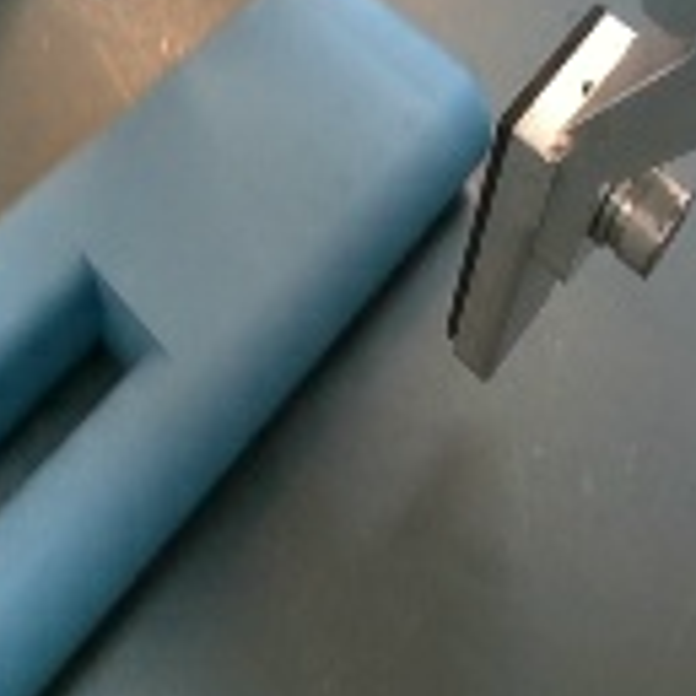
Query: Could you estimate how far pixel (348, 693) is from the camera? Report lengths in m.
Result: Estimated at 0.137 metres.
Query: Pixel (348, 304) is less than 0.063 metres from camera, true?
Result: no
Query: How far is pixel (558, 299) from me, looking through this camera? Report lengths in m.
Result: Looks like 0.173 metres.
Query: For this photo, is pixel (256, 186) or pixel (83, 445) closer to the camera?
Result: Going with pixel (83, 445).
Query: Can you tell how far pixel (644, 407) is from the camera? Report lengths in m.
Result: Its depth is about 0.165 metres.
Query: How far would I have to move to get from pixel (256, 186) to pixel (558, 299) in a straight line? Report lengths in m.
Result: I get 0.064 metres.
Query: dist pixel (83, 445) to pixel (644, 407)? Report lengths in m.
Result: Approximately 0.103 metres.
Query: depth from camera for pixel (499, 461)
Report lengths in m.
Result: It's about 0.157 metres away.
